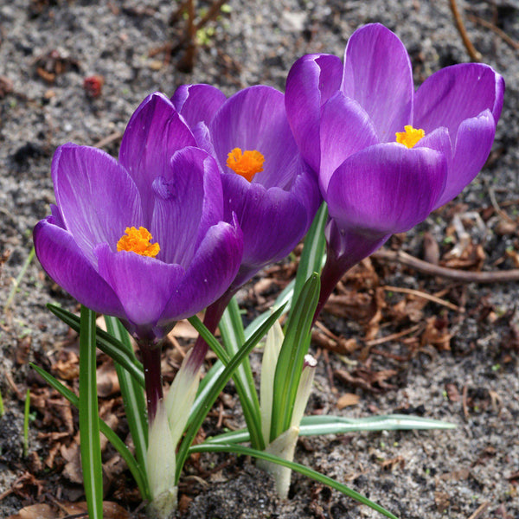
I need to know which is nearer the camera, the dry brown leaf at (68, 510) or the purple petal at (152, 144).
The purple petal.
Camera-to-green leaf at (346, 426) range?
Around 402 mm.
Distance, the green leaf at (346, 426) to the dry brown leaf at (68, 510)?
Around 107 mm.
